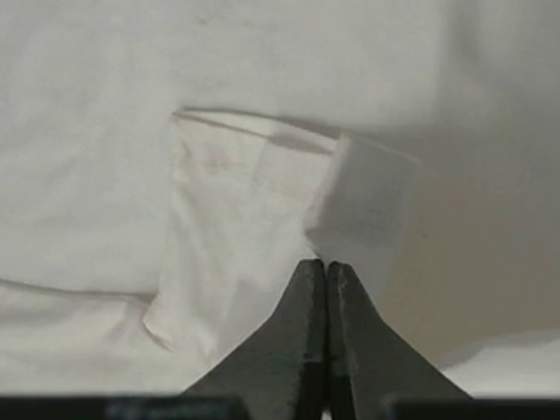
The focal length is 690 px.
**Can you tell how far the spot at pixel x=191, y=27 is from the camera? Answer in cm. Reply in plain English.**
The estimated depth of the spot at pixel x=191, y=27 from the camera is 26.5 centimetres.

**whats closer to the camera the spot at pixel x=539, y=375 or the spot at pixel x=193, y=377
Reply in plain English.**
Between the spot at pixel x=539, y=375 and the spot at pixel x=193, y=377, the lens is nearest to the spot at pixel x=539, y=375.

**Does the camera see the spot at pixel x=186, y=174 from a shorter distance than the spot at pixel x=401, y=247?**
No.

